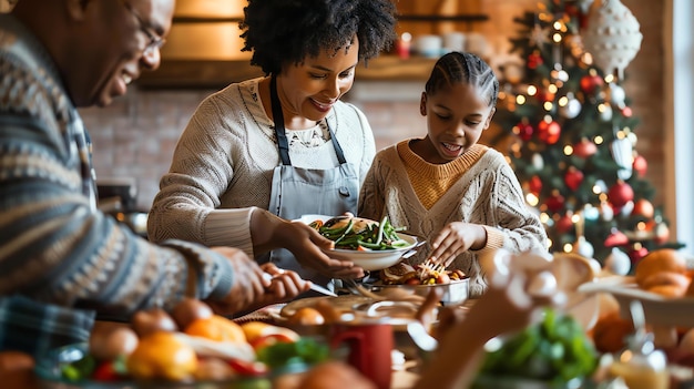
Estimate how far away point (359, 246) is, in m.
2.016
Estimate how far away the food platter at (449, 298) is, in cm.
188.9
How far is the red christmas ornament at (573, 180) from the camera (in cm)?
515.6
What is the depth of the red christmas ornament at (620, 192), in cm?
510.9
